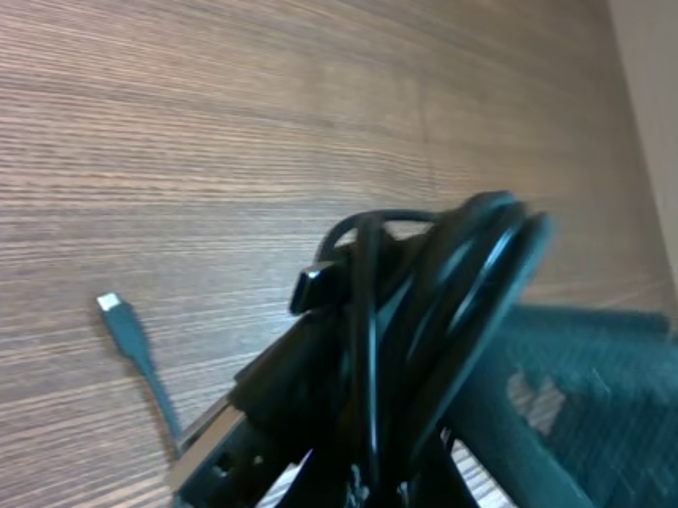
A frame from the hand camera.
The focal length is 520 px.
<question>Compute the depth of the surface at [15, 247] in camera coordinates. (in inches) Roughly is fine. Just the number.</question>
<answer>9</answer>
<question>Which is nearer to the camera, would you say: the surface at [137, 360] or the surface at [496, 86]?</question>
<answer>surface at [137, 360]</answer>
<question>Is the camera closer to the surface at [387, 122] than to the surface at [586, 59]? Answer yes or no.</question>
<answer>yes</answer>
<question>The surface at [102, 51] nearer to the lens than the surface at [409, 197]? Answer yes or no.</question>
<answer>yes</answer>
